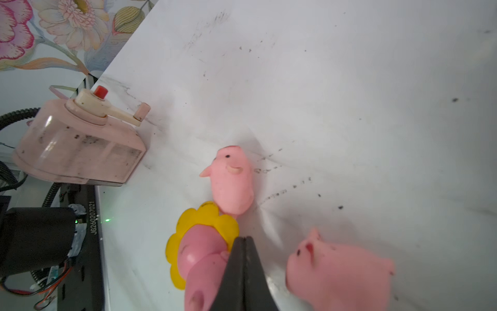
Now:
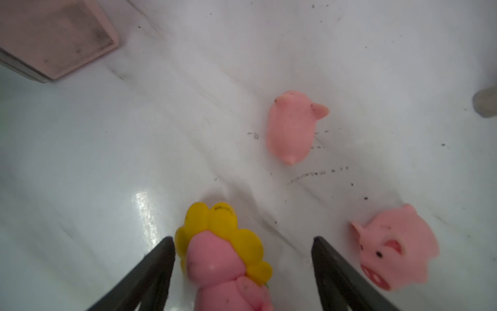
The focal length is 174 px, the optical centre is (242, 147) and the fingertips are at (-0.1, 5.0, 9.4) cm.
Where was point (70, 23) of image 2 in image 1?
[116, 154]
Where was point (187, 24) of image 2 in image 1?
[175, 117]
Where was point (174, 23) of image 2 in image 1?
[169, 121]
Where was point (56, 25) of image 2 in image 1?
[111, 159]
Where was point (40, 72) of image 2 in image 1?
[116, 182]
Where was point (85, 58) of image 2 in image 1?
[131, 166]
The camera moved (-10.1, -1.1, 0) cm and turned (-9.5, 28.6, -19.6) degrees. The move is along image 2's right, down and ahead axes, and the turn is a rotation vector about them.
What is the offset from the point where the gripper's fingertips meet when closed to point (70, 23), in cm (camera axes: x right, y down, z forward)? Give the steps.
Match in image 1: (116, 154)
Lens distortion: small
With the camera's turn undone = (116, 154) rotated by (9.5, -28.6, 19.6) degrees = (-116, 10)
Shift in x = -116 - 70 = -186 px
Pixels from centre = -116 - 242 = -358 px
Depth = (focal length * move right - pixels from centre * move ahead) / shift = (174 * (-10.1) - (-358) * 0) / (-186) = (-1757.4 - 0) / (-186) = -1757.4 / (-186) = 9.4 cm
Right of the camera ≈ -9.2 cm
Down from the camera ≈ -6.3 cm
From the fingertips = (right, down, depth) - fingertips = (-9.2, -6.3, 9.4) - (-0.1, 5.0, 9.4) = (-9.1, -11.3, 0.0) cm
Is that point where the fingertips would close? no
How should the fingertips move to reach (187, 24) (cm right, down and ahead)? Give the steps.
Match in image 1: (175, 117)
Lens distortion: small
With the camera's turn undone = (175, 117) rotated by (9.5, -28.6, 19.6) degrees = (60, 14)
Shift in x = 60 - 187 = -127 px
Pixels from centre = 60 - 242 = -182 px
Depth = (focal length * move right - pixels from centre * move ahead) / shift = (174 * (-10.1) - (-182) * 0) / (-127) = (-1757.4 - 0) / (-127) = -1757.4 / (-127) = 13.8 cm
Right of the camera ≈ -4.4 cm
Down from the camera ≈ -9.1 cm
From the fingertips = (right, down, depth) - fingertips = (-4.4, -9.1, 13.8) - (-0.1, 5.0, 9.4) = (-4.3, -14.1, 4.4) cm
Is that point where the fingertips would close? no
